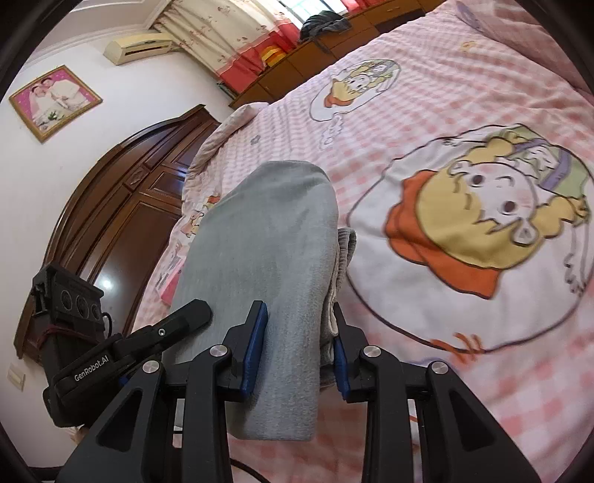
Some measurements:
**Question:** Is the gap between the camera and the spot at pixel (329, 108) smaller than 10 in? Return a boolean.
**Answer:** false

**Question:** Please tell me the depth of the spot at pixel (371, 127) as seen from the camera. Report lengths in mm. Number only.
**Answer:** 398

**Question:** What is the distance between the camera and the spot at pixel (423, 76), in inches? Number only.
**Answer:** 14.4

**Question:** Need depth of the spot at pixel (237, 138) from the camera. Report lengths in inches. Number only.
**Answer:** 36.0

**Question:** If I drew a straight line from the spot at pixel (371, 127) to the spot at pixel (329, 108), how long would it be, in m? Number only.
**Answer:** 0.260

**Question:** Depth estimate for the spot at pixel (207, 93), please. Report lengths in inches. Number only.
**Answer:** 71.0

